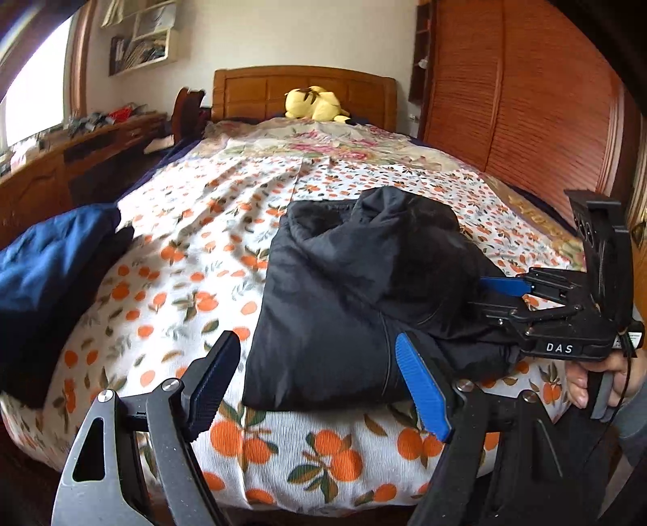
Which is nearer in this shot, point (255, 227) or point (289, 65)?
point (255, 227)

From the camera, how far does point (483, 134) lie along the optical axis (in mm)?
871

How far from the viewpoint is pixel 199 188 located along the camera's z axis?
1.635 ft

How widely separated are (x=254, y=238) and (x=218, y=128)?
1.19 metres

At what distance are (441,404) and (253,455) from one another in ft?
0.40

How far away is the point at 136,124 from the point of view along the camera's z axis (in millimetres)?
985

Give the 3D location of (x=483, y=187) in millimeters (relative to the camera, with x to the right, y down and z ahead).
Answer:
(560, -293, 663)

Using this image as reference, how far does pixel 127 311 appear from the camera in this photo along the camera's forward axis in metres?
0.21

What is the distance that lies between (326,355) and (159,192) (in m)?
0.58

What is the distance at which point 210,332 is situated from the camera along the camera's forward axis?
207 millimetres

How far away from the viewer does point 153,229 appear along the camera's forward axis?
0.36 meters

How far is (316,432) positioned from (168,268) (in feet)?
0.86

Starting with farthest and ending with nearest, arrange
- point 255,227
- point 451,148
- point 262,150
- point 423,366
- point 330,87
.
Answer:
1. point 330,87
2. point 451,148
3. point 262,150
4. point 255,227
5. point 423,366

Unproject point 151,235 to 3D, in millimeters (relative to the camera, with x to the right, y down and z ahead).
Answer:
(-274, -65, 343)

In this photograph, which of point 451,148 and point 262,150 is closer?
point 262,150

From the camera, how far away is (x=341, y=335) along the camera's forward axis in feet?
0.51

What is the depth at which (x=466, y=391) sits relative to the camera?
6.8 cm
